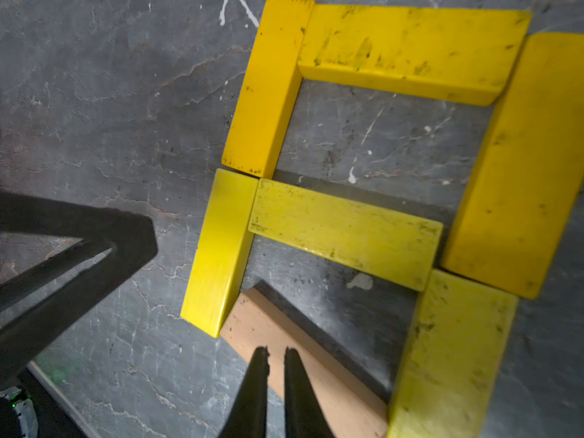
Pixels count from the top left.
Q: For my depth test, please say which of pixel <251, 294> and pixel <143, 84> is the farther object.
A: pixel <143, 84>
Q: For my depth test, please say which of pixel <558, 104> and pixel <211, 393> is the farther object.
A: pixel <211, 393>
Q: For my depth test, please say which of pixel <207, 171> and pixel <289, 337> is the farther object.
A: pixel <207, 171>
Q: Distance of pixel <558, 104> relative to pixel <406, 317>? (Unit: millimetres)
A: 96 millimetres
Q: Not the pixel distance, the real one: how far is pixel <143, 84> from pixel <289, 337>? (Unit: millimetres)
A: 199 millimetres
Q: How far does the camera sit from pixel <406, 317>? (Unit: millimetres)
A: 121 millimetres
